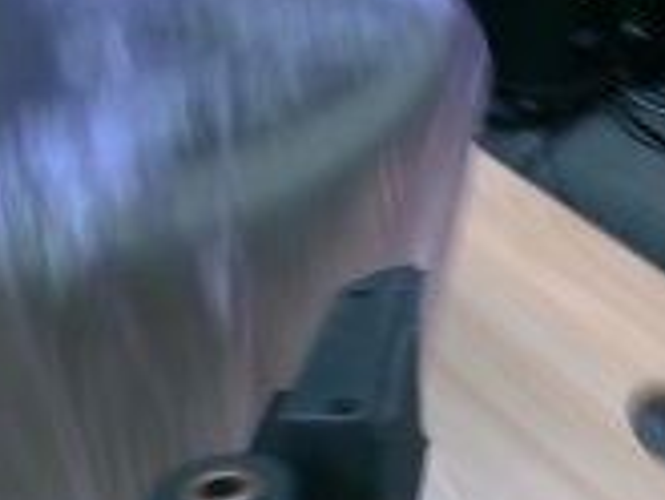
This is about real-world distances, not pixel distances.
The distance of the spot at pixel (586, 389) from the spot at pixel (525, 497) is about 69mm.
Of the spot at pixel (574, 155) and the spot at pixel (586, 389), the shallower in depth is the spot at pixel (586, 389).
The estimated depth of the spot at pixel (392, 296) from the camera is 98mm.
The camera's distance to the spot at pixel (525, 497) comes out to 334mm.
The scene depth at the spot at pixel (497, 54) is 1661mm.
